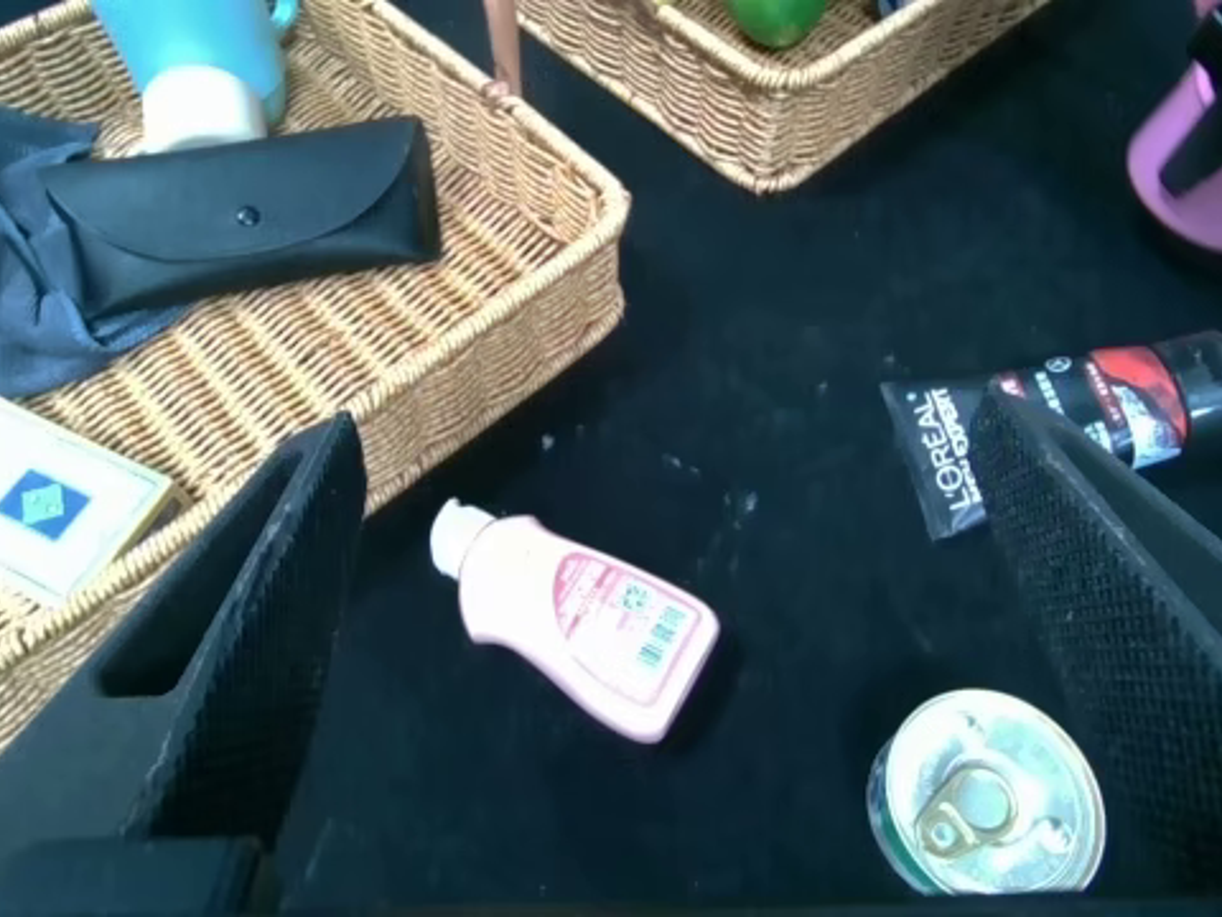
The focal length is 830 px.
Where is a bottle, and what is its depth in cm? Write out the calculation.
Location: (602, 625)
Edges: (431, 551), (690, 681)
Size in the image = √((690 − 431)² + (681 − 551)²) = 290 px
True size ≈ 10.9 cm
Distance from the camera = focal length × true size ÷ size in the image = 830 × 10.9 ÷ 290 = 31.2 cm
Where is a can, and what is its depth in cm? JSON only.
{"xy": [981, 790], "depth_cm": 25.7}
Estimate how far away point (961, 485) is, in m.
0.336
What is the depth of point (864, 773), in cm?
29.2
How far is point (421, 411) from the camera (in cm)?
32.1
